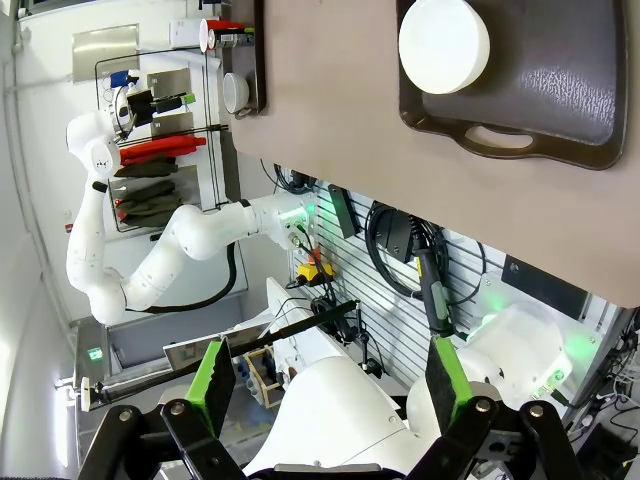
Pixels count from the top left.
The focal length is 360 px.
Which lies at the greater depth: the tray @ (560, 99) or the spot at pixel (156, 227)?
The spot at pixel (156, 227) lies farther out.
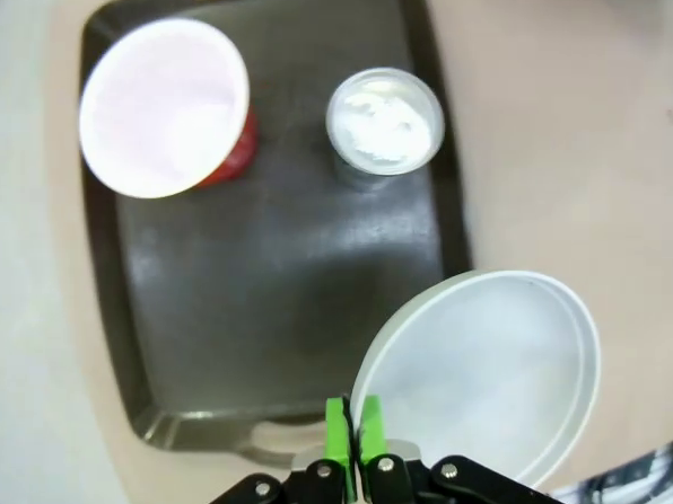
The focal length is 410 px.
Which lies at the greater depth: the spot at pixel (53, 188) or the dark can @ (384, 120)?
The spot at pixel (53, 188) lies farther out.
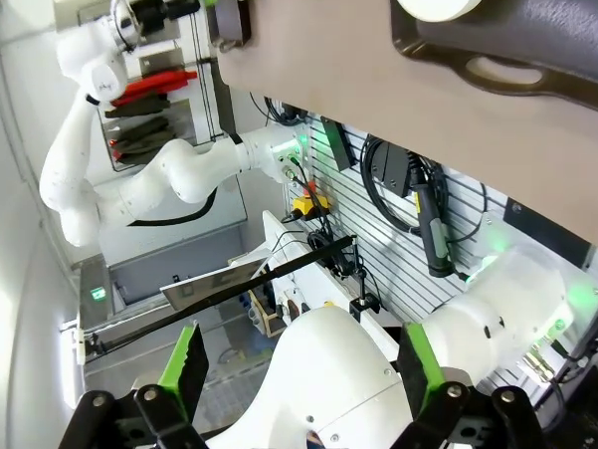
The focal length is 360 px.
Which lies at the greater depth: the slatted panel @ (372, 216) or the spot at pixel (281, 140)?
The spot at pixel (281, 140) lies farther out.
